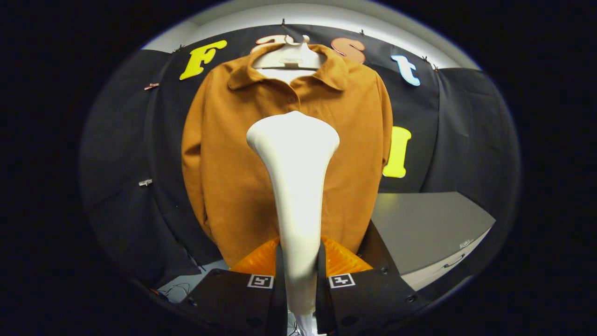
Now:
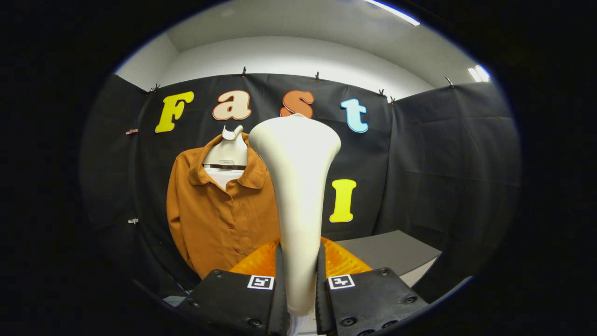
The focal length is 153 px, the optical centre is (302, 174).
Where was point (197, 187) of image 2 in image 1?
[240, 91]
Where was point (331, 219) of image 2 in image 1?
[384, 172]
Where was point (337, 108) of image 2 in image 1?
[389, 60]
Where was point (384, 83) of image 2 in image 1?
[424, 51]
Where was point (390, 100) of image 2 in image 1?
[433, 67]
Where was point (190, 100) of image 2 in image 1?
[222, 46]
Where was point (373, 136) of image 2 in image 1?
[425, 92]
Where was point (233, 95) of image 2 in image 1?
[274, 38]
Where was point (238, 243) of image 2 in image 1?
hidden
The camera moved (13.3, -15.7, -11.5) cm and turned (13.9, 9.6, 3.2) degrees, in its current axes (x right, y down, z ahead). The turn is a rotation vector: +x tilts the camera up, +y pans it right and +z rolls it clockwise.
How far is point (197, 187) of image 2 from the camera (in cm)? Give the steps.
Match in image 1: (240, 91)
Lens distortion: too large to triangulate
Estimated depth: about 36.4 cm
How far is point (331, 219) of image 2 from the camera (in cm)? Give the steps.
Match in image 1: (384, 172)
Lens distortion: too large to triangulate
Estimated depth: about 88.4 cm
